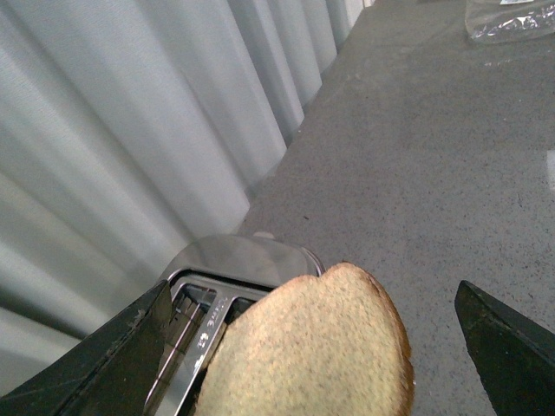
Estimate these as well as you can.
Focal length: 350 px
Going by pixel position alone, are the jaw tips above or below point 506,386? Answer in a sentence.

In the picture, the jaw tips are above point 506,386.

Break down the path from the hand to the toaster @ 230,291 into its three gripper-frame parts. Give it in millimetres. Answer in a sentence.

The fingertips need to go 46 mm to the left, 121 mm down and 128 mm forward.

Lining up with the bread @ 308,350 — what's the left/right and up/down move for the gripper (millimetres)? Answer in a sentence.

It needs 7 mm to the right and 75 mm down.

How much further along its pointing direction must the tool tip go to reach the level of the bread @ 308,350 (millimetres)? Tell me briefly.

The bread @ 308,350: 38 mm.

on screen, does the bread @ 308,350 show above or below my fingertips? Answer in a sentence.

In the photo, the bread @ 308,350 is below the fingertips.

